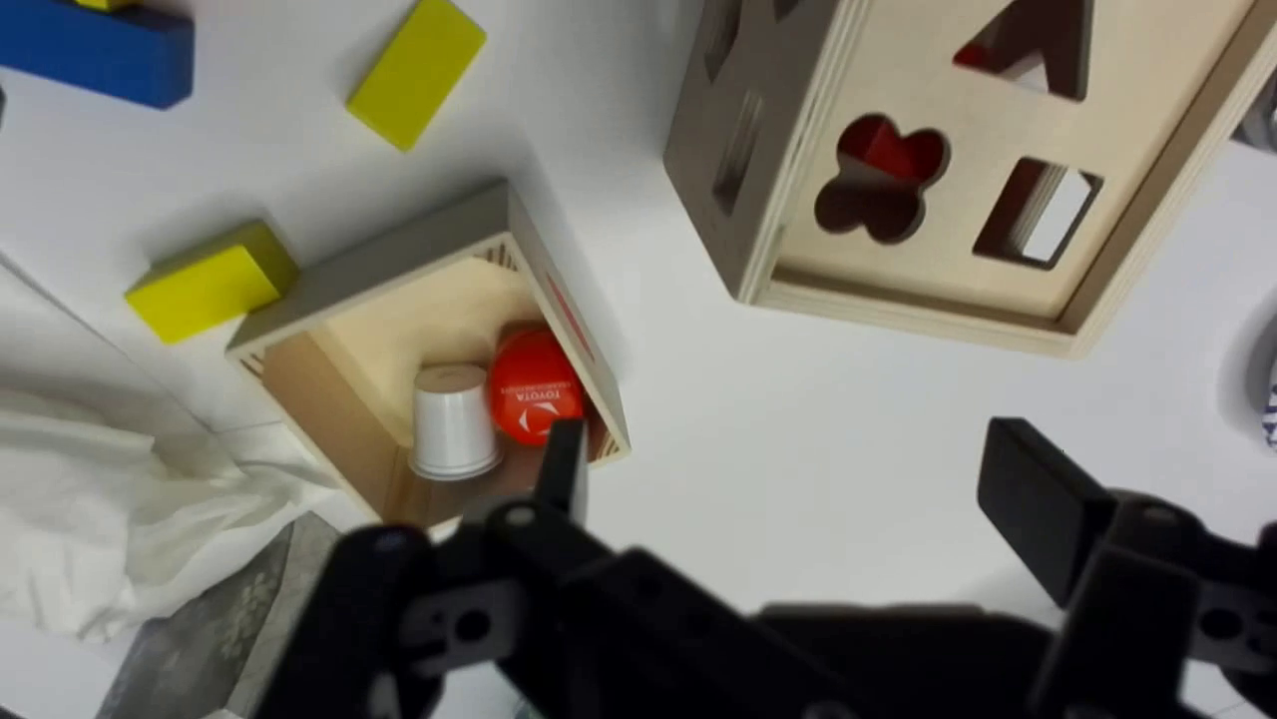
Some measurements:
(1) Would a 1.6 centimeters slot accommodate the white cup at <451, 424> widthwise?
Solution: no
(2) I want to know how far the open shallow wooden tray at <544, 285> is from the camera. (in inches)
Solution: Approximately 12.5 inches.
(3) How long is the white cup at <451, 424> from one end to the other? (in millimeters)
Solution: 59 millimeters, roughly.
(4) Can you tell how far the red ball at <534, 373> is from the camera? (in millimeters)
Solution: About 350 millimeters from the camera.
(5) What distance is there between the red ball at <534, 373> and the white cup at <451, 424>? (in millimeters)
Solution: approx 48 millimeters
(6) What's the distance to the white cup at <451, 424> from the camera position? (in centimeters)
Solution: Roughly 35.5 centimeters.
